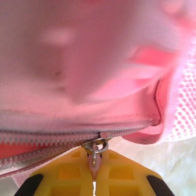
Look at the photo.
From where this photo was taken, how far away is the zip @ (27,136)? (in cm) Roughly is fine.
~7 cm
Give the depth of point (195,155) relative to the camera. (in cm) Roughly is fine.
~19 cm
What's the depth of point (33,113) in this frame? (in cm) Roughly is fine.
~7 cm
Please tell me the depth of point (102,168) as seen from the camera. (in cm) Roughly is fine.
~7 cm
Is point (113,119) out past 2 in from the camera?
yes
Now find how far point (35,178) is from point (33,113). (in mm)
~27 mm
